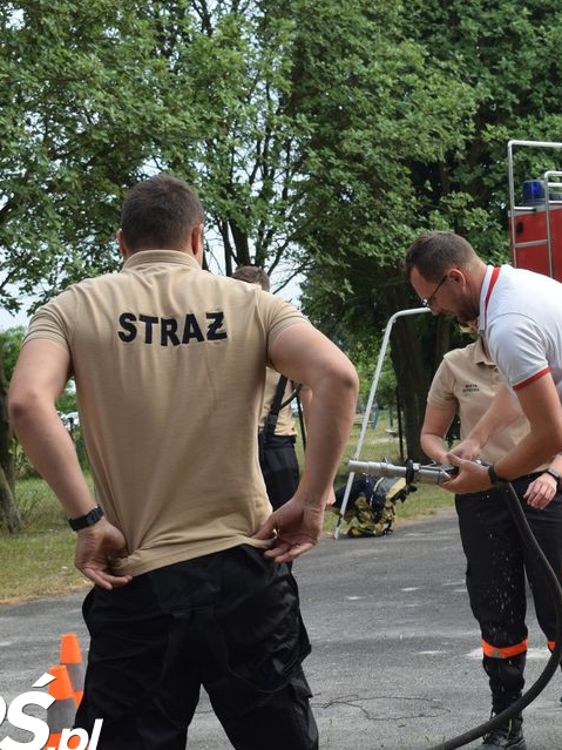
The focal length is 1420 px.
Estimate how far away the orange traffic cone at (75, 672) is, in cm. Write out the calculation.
Edges: (65, 633), (78, 703)
Real span ≈ 24.7 cm
Span in pixels = √((78 - 65)² + (703 - 633)²) = 71 px
Distance = focal length · real span / span in pixels = 1420 · 24.7 / 71 = 494.0 cm
